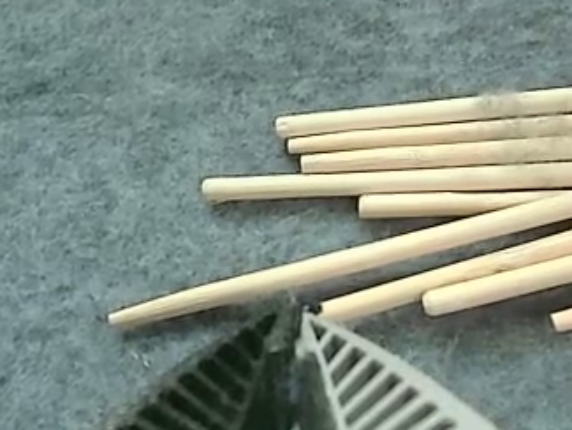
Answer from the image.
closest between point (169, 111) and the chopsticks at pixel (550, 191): chopsticks at pixel (550, 191)
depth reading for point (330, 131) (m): 0.195
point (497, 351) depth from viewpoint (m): 0.168
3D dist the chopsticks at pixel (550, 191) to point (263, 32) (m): 0.090
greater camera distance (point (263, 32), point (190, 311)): point (263, 32)
